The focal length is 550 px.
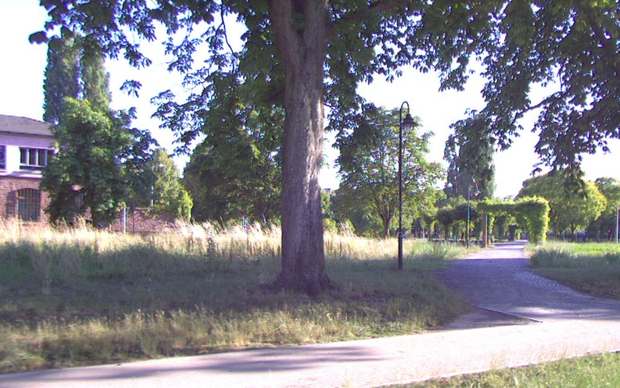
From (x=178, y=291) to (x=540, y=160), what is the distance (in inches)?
523

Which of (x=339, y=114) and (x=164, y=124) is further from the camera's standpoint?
(x=339, y=114)

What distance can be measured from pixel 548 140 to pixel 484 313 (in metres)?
7.93

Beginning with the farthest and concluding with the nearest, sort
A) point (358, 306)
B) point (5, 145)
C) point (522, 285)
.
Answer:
point (5, 145)
point (522, 285)
point (358, 306)

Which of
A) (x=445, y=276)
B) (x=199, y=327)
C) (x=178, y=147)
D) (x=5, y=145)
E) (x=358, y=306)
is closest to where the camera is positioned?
(x=199, y=327)

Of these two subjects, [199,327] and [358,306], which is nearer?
[199,327]

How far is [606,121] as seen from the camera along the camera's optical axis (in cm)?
1349

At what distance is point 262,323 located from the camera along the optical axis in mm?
7243

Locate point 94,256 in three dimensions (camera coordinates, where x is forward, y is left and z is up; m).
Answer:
(14.18, 5.54, -1.57)

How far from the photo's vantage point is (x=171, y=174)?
7941 centimetres

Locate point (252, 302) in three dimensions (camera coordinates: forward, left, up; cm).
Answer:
(825, 86, -159)

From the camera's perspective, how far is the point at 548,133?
1748 centimetres

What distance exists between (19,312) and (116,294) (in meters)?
2.21

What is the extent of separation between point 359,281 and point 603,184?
5950 cm

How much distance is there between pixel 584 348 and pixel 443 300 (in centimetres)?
360

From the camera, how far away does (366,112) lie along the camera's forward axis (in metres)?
13.1

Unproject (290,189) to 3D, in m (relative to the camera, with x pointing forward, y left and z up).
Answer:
(8.76, 0.30, 0.07)

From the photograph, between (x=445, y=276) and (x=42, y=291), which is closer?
(x=42, y=291)

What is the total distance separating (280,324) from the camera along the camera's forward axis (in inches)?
287

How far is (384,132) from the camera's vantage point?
38.7m

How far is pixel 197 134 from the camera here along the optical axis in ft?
39.0

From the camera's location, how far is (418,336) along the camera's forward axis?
24.3ft

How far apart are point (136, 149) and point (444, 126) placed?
22.1 metres
